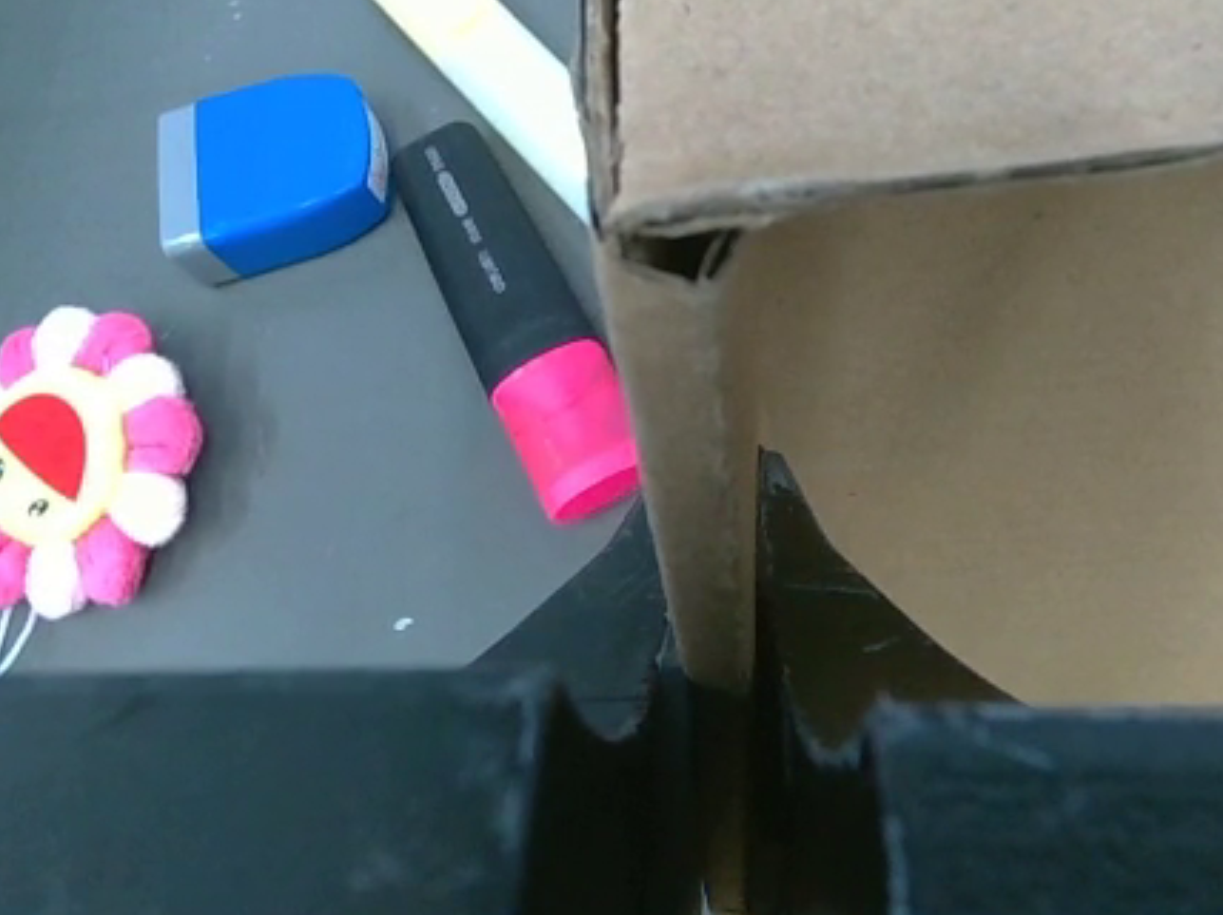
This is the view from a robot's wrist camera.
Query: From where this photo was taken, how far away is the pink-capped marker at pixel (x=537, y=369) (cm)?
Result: Around 23.9 cm.
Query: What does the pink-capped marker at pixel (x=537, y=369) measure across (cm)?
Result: Somewhere near 2.6 cm.
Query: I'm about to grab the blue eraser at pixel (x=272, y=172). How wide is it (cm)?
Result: The blue eraser at pixel (x=272, y=172): about 5.6 cm.
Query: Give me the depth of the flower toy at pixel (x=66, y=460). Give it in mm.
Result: 243 mm.
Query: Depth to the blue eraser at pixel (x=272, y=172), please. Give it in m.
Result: That's 0.265 m.
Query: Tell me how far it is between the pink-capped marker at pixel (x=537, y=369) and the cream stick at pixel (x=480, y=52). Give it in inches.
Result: Somewhere around 3.6 in.
